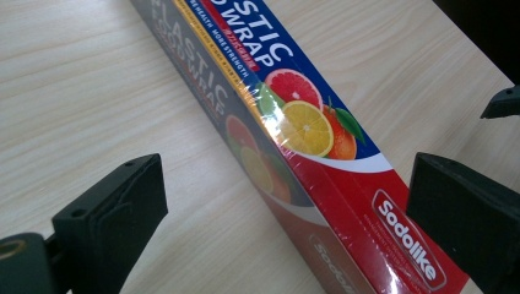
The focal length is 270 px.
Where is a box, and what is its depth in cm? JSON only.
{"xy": [332, 190], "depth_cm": 12.4}
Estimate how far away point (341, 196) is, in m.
0.125
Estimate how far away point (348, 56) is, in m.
0.234
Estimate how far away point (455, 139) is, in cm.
23.7
